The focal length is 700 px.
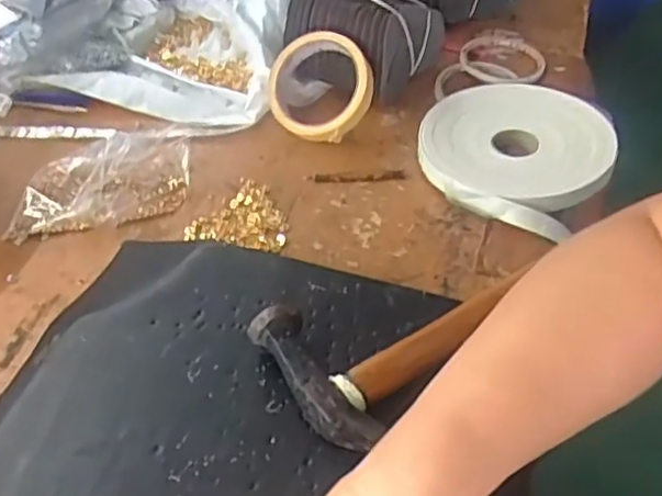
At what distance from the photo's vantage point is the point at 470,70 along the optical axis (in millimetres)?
695

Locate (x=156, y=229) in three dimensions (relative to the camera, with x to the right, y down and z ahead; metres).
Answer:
(-0.136, -0.014, 0.550)

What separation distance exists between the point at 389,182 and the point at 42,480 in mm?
342

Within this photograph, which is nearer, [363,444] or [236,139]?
[363,444]

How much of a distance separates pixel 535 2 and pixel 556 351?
61.2 cm

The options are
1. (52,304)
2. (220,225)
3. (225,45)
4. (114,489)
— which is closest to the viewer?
(114,489)

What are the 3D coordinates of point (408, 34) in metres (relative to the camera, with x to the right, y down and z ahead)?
(0.071, -0.195, 0.638)

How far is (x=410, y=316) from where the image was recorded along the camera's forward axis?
466 millimetres

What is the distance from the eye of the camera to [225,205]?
1.862ft

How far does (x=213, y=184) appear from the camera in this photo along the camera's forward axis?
0.591 metres

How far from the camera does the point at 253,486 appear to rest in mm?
387

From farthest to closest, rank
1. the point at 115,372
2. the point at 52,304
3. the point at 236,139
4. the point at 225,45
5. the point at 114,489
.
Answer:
the point at 225,45 > the point at 236,139 > the point at 52,304 > the point at 115,372 > the point at 114,489

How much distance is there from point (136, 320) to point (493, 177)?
0.294 m

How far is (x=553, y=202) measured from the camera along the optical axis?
1.765ft

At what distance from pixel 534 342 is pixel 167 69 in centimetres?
51.4

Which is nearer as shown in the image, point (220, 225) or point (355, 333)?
point (355, 333)

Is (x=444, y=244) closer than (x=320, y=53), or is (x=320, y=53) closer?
(x=444, y=244)

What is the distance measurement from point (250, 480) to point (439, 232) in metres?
0.253

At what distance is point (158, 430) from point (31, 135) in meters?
0.347

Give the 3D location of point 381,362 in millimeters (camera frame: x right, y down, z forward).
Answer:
(29, 67, 407)

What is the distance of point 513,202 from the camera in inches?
21.16

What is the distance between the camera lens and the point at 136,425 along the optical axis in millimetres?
409

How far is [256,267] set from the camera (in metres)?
0.492
